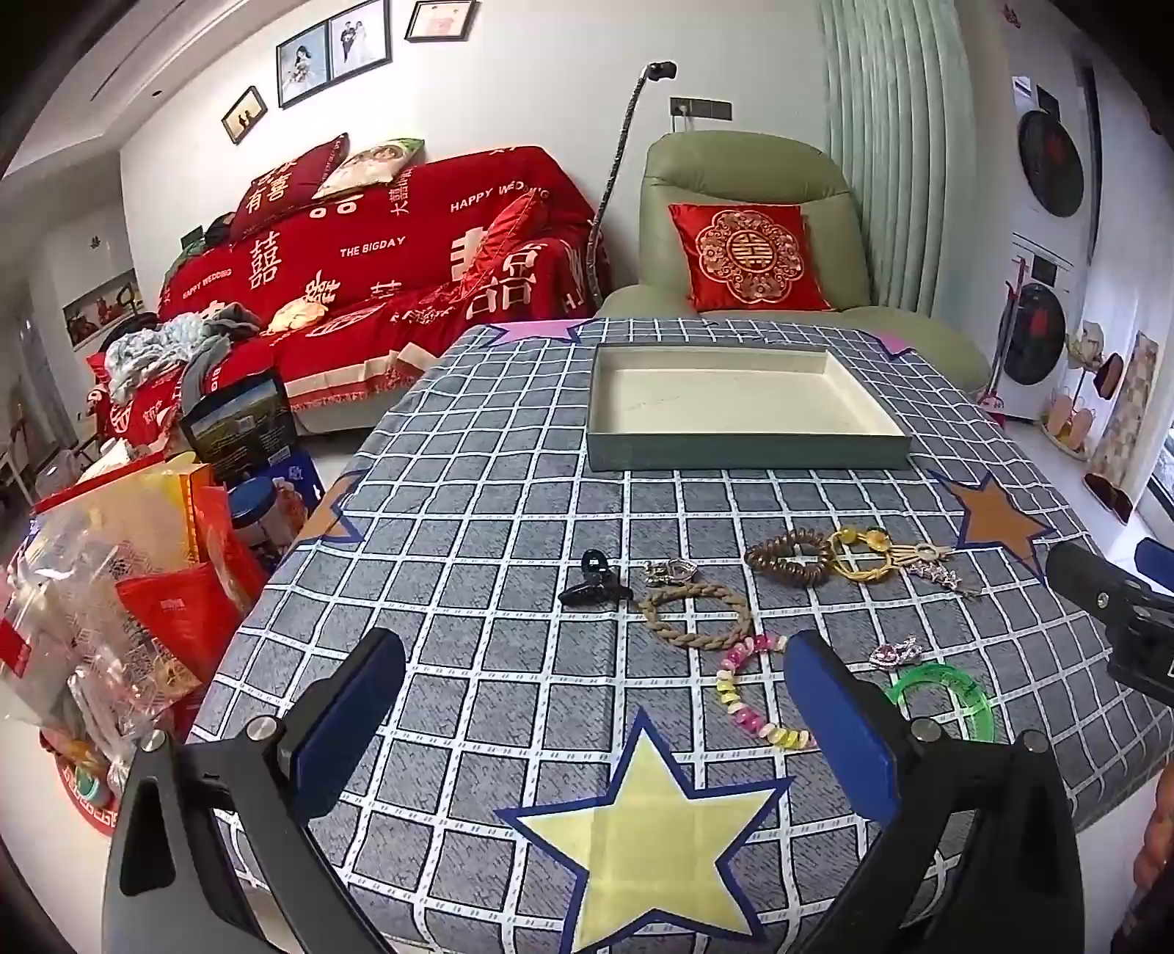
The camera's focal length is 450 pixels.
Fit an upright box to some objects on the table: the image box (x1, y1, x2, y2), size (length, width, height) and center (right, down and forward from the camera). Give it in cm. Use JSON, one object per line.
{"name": "black hair clip", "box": [558, 550, 634, 607], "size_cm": [4.0, 2.2, 2.0], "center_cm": [0.5, 6.0, 26.0]}
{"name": "brown coil hair tie", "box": [744, 528, 834, 588], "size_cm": [5.8, 3.7, 1.7], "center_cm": [12.9, 5.2, 26.0]}

